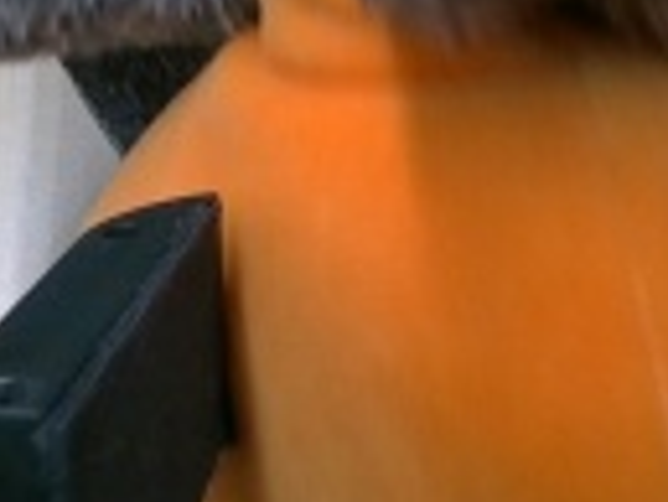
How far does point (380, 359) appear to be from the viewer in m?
0.102

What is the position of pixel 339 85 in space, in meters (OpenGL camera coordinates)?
(0.001, 0.016, -0.108)

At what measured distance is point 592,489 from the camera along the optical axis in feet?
0.319

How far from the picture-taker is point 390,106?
0.106 meters

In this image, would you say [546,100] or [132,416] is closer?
[132,416]

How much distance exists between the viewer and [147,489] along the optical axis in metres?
0.077

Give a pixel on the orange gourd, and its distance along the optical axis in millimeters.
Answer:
(572, 421), 98 millimeters

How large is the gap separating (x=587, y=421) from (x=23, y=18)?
0.071 metres

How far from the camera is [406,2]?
0.304 feet

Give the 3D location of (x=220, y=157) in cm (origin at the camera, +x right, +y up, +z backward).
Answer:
(-0.9, 0.8, -9.4)

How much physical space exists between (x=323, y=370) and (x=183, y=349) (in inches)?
0.60

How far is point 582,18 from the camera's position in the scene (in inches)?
4.14

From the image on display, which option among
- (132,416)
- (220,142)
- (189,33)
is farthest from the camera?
(189,33)

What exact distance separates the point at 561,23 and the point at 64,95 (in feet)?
0.527

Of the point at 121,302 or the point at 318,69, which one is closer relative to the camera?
the point at 121,302

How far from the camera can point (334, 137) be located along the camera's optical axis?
0.106 meters

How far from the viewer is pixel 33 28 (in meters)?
0.121

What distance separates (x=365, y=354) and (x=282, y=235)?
1.6 cm
